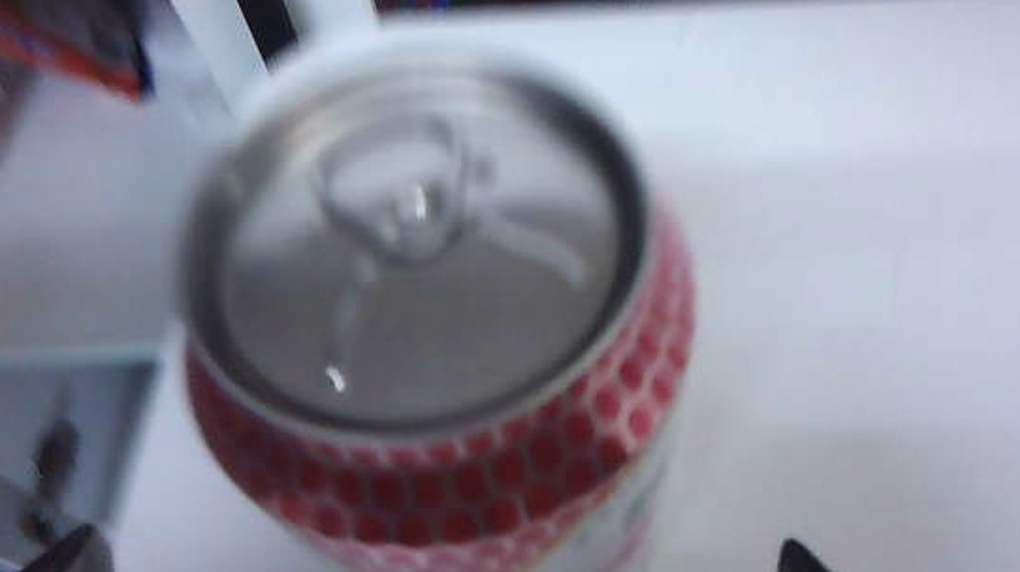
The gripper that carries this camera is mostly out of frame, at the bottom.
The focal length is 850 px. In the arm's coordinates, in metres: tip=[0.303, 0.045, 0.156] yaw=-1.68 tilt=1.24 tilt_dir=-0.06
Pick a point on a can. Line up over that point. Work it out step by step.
Can: at (433, 373)
Where the gripper would land: (437, 552)
Error right in the image ≈ 0.003 m
Error up in the image ≈ 0.013 m
Image right, in the arm's axes = (cos(yaw), sin(yaw)) = (cos(-1.68), sin(-1.68)) = (-0.109, -0.994)
Image up, in the arm's axes = (-sin(yaw), cos(yaw)) = (0.994, -0.109)
Move = error right × image right + error up × image up = 0.003 × (-0.109, -0.994) + 0.013 × (0.994, -0.109) = (0.013, -0.004) m
New position = tip + move = (0.303, 0.045) + (0.013, -0.004) = (0.316, 0.041) m
Length of the move = √(0.013² + (-0.004)²) = 0.014 m
Lined up already (within 0.02 m)? 0.014 < 0.02, so yes
